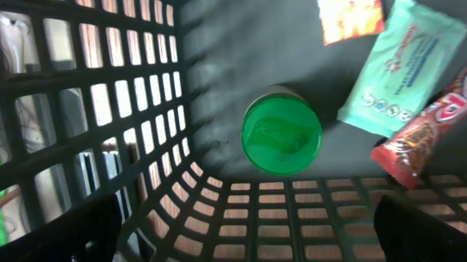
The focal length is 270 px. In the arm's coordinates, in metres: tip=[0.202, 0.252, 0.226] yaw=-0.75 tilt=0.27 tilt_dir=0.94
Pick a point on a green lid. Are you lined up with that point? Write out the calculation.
Green lid: at (282, 128)
Going straight down, the gripper lands at: (249, 128)
Offset right in the image: about 0.025 m
Offset up in the image: about 0.001 m
Image right, in the arm's axes = (cos(yaw), sin(yaw)) = (cos(-0.75), sin(-0.75)) = (0.732, -0.682)
Image up, in the arm's axes = (-sin(yaw), cos(yaw)) = (0.682, 0.732)
Move = offset right * image right + offset up * image up = 0.025 * (0.732, -0.682) + 0.001 * (0.682, 0.732) = (0.019, -0.016) m
Goal = tip + move = (0.202, 0.252) + (0.019, -0.016) = (0.221, 0.236) m
Length of the move = sqrt(0.019^2 + (-0.016)^2) = 0.025 m
Lined up (within 0.02 m)? 0.025 >= 0.02, so no
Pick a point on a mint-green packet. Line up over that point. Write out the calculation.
Mint-green packet: at (420, 39)
Going straight down, the gripper lands at: (249, 128)
Offset right in the image: about 0.160 m
Offset up in the image: about 0.074 m
Image right, in the arm's axes = (cos(yaw), sin(yaw)) = (cos(-0.75), sin(-0.75)) = (0.732, -0.682)
Image up, in the arm's axes = (-sin(yaw), cos(yaw)) = (0.682, 0.732)
Move = offset right * image right + offset up * image up = 0.160 * (0.732, -0.682) + 0.074 * (0.682, 0.732) = (0.168, -0.055) m
Goal = tip + move = (0.202, 0.252) + (0.168, -0.055) = (0.370, 0.197) m
Length of the move = sqrt(0.168^2 + (-0.055)^2) = 0.177 m
Lined up already (within 0.02 m)? 0.177 >= 0.02, so no
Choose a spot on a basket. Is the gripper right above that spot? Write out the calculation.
Basket: at (106, 97)
Going straight down, the gripper lands at: (249, 128)
Offset right in the image: about -0.091 m
Offset up in the image: about 0.029 m
Image right, in the arm's axes = (cos(yaw), sin(yaw)) = (cos(-0.75), sin(-0.75)) = (0.732, -0.682)
Image up, in the arm's axes = (-sin(yaw), cos(yaw)) = (0.682, 0.732)
Move = offset right * image right + offset up * image up = -0.091 * (0.732, -0.682) + 0.029 * (0.682, 0.732) = (-0.047, 0.083) m
Goal = tip + move = (0.202, 0.252) + (-0.047, 0.083) = (0.155, 0.335) m
Length of the move = sqrt((-0.047)^2 + 0.083^2) = 0.095 m
Lined up (within 0.02 m)? 0.095 >= 0.02, so no
